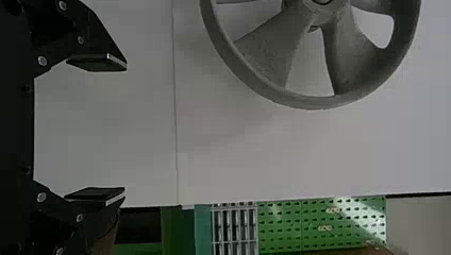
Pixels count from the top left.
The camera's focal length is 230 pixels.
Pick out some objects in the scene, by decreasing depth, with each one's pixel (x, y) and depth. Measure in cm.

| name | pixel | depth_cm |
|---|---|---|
| green perforated panel | [337, 222] | 129.7 |
| gray metal grate | [234, 225] | 111.7 |
| gray metal handwheel | [261, 58] | 28.3 |

